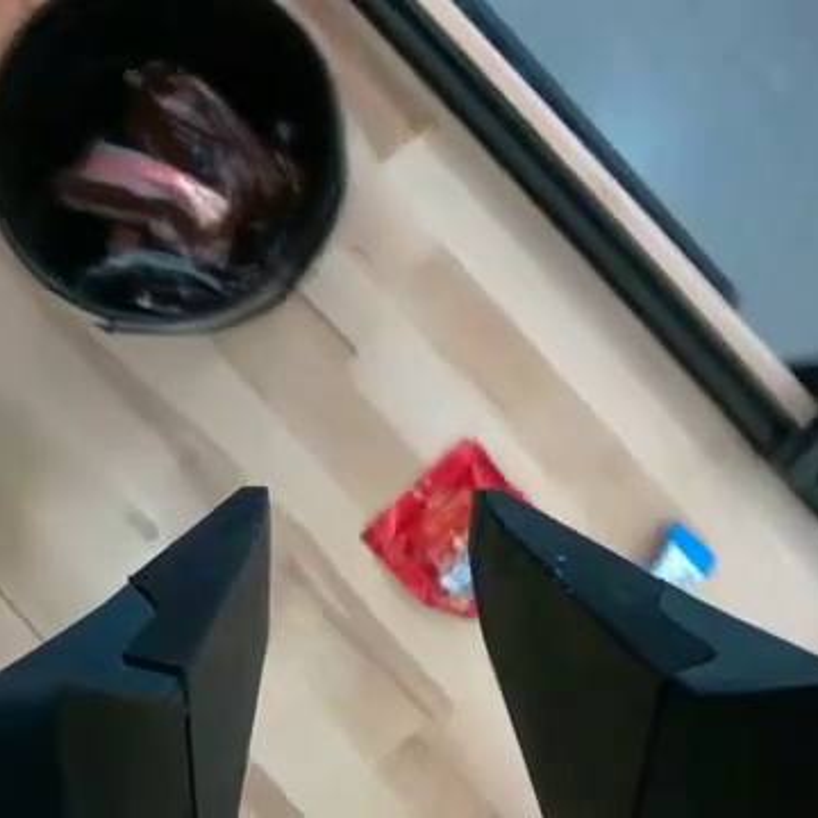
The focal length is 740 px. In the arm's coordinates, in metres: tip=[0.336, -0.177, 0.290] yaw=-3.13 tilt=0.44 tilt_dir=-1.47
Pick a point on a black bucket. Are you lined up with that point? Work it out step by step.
Black bucket: at (235, 42)
Where the gripper would land: (363, 481)
Gap right in the picture ≈ -0.056 m
Gap up in the picture ≈ 0.196 m
Picture right, in the arm's axes = (cos(yaw), sin(yaw)) = (cos(-3.13), sin(-3.13)) = (-1.000, -0.012)
Picture up, in the arm's axes = (-sin(yaw), cos(yaw)) = (0.012, -1.000)
Move = gap right · picture right + gap up · picture up = -0.056 · (-1.000, -0.012) + 0.196 · (0.012, -1.000) = (0.058, -0.195) m
New position = tip + move = (0.336, -0.177) + (0.058, -0.195) = (0.394, -0.372) m
Length of the move = √(0.058² + (-0.195)²) = 0.203 m
Lined up (within 0.02 m)? 0.203 ≥ 0.02, so no
